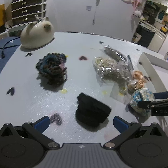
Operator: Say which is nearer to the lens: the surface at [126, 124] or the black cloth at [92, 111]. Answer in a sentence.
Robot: From the camera's viewpoint, the closer of the surface at [126, 124] and the black cloth at [92, 111] is the surface at [126, 124].
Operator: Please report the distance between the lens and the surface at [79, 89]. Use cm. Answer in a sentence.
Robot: From where the picture was taken, the surface at [79, 89] is about 25.8 centimeters away.
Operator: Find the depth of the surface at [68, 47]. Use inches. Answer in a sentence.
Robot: The estimated depth of the surface at [68, 47] from the camera is 15.7 inches.
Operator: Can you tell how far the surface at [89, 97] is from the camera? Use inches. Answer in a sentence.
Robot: From the lens, the surface at [89, 97] is about 8.3 inches away.
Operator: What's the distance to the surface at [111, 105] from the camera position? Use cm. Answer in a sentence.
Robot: The camera is separated from the surface at [111, 105] by 24.0 centimeters.
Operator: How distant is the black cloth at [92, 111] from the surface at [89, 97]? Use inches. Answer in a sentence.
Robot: The surface at [89, 97] and the black cloth at [92, 111] are 1.5 inches apart.
